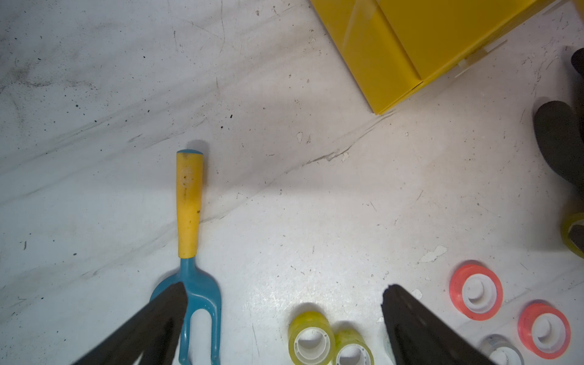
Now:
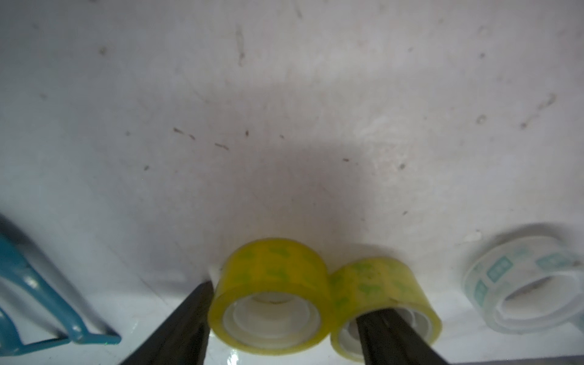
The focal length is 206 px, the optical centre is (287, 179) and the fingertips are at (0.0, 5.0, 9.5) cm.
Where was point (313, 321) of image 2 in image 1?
[327, 351]
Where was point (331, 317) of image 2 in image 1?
[334, 347]
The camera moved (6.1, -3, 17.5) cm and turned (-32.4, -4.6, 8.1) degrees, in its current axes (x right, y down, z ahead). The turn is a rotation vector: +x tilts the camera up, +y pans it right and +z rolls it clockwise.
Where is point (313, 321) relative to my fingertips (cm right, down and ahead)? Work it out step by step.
In image 1: (327, 351)
Lens distortion: small, but non-square pixels can throw off triangulation
Depth by eye ≈ 8.0 cm
Right of the camera ≈ 1.0 cm
Down from the camera ≈ 5.2 cm
From the fingertips = (right, down, depth) - fingertips = (1.0, 5.2, 8.0) - (0.0, 5.0, 9.5) = (1.0, 0.2, -1.5) cm
Between the fingers? yes
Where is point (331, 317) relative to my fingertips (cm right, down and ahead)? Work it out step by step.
In image 1: (334, 347)
Lens distortion: small, but non-square pixels can throw off triangulation
Depth by eye ≈ 7.6 cm
Right of the camera ≈ 1.6 cm
Down from the camera ≈ 4.7 cm
From the fingertips = (right, down, depth) - fingertips = (1.6, 4.7, 7.6) - (0.0, 5.0, 9.5) = (1.6, -0.3, -1.9) cm
Between the fingers? maybe
